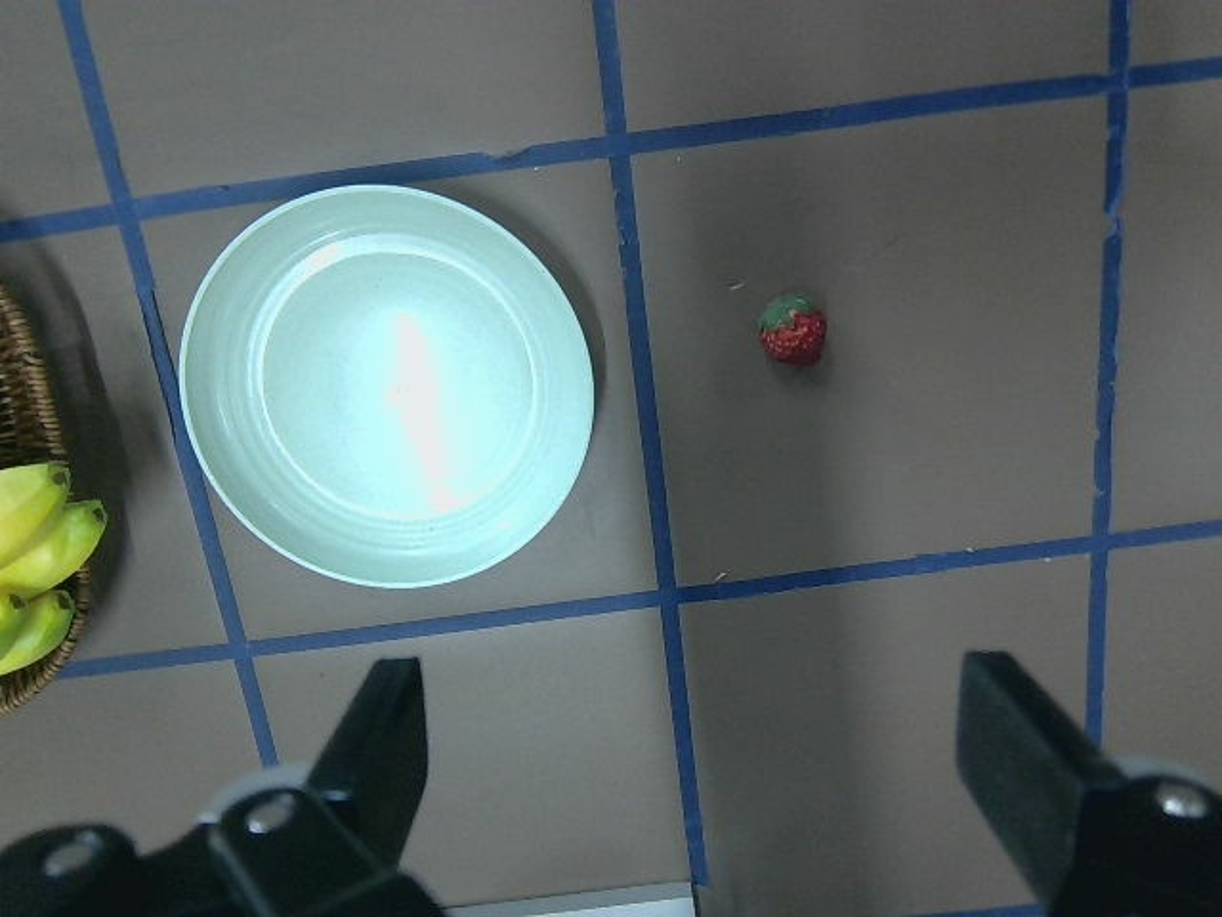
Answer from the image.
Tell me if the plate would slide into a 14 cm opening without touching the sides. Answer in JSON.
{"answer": false}
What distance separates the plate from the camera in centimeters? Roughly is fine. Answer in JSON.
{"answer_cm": 45}
